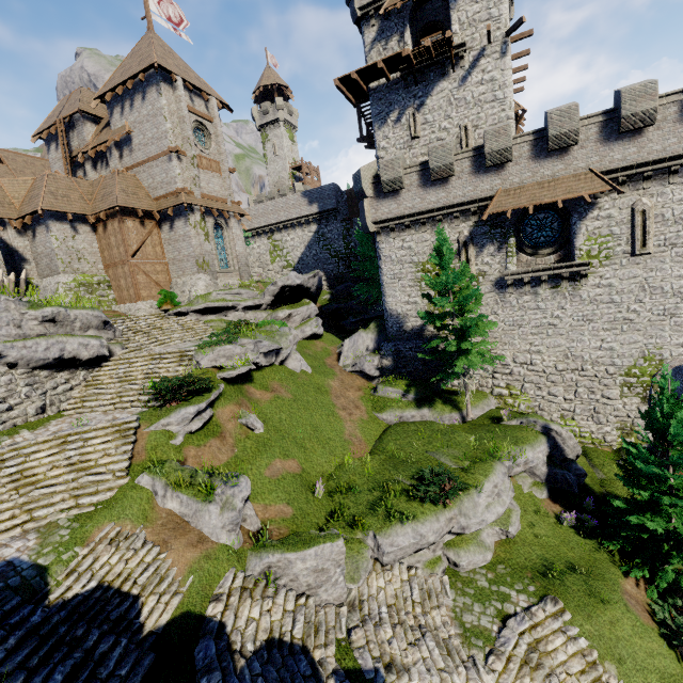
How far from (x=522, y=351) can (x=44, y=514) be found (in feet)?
75.9

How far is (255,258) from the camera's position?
4300 cm

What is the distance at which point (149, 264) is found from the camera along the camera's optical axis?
25.4 m

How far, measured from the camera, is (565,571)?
12.2 m

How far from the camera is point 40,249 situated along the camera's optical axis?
23.2 metres

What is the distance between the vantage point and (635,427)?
62.0 ft

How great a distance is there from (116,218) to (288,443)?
20.2 meters

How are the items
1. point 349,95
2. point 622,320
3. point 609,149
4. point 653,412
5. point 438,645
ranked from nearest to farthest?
1. point 438,645
2. point 653,412
3. point 609,149
4. point 622,320
5. point 349,95

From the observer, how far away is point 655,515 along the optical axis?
12625 mm

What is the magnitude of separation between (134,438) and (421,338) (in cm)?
1719

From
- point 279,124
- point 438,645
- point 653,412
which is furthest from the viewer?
point 279,124

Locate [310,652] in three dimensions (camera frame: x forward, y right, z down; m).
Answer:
(9.18, -0.85, 8.36)

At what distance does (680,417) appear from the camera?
1196 centimetres

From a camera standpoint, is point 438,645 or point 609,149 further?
point 609,149

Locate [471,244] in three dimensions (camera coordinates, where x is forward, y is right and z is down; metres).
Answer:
(20.70, 7.86, -5.86)

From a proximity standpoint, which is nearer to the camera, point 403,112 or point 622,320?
point 622,320

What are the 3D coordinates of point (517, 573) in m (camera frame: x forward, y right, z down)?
(13.00, 6.68, 8.84)

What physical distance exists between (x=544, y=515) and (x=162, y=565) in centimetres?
1505

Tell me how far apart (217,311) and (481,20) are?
2679 centimetres

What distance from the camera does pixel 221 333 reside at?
58.1 feet

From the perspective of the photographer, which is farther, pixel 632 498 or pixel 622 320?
pixel 622 320

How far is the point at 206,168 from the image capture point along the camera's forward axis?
88.5 feet

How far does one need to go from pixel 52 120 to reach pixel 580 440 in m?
46.1
